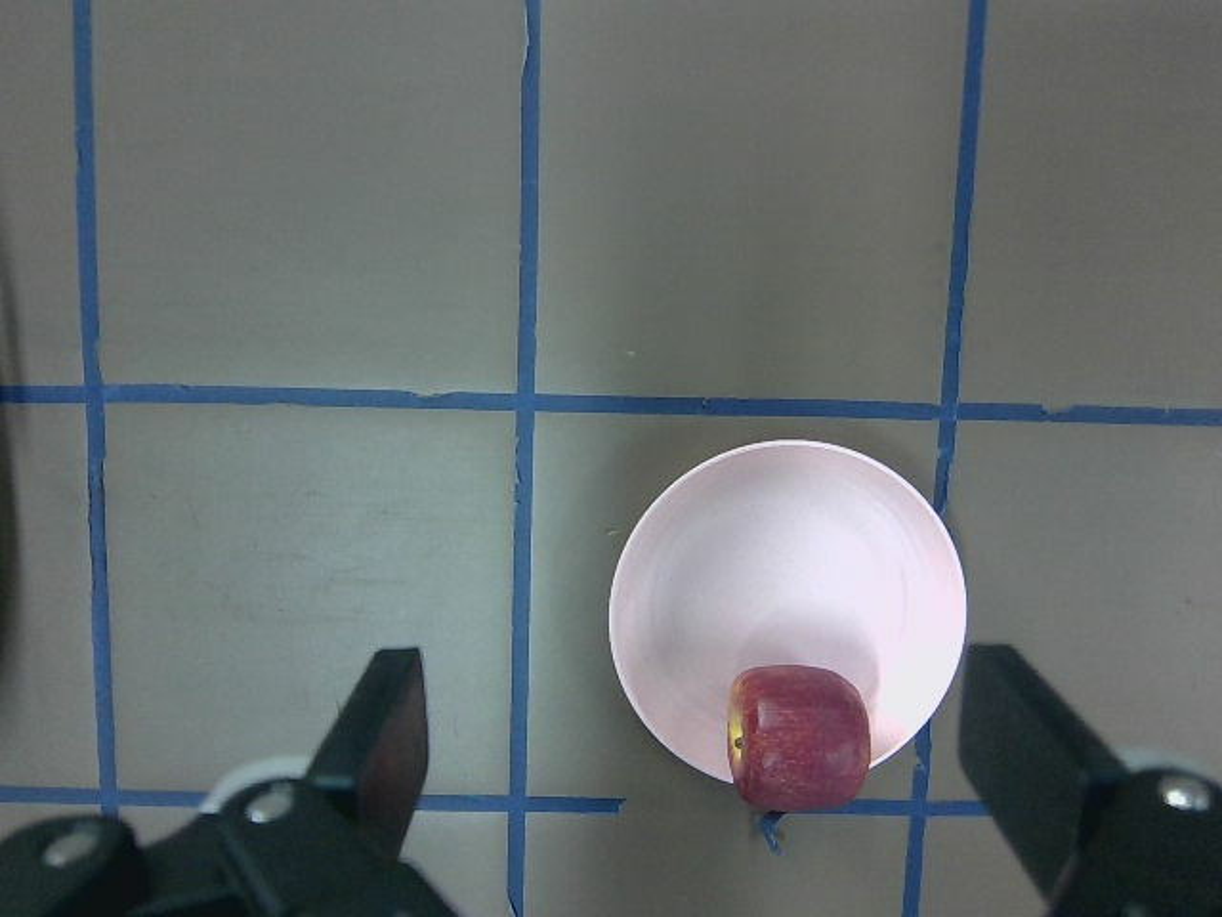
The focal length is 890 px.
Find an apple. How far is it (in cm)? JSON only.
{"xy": [799, 725], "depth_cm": 44.9}
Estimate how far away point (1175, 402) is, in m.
0.510
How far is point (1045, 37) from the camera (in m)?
0.484
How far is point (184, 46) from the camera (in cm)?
47.4
